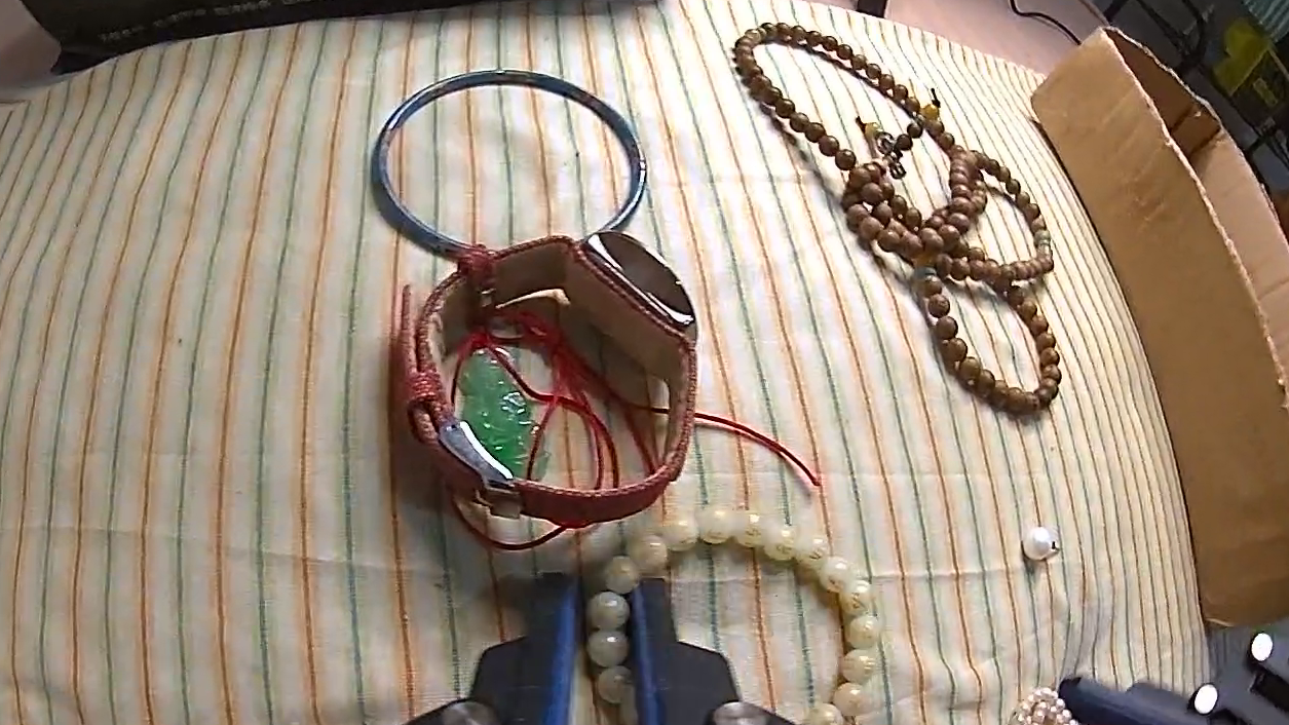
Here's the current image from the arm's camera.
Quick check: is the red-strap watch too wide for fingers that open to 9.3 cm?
No.
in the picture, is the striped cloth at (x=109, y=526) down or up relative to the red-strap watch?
down
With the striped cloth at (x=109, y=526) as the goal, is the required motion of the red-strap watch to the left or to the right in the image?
left
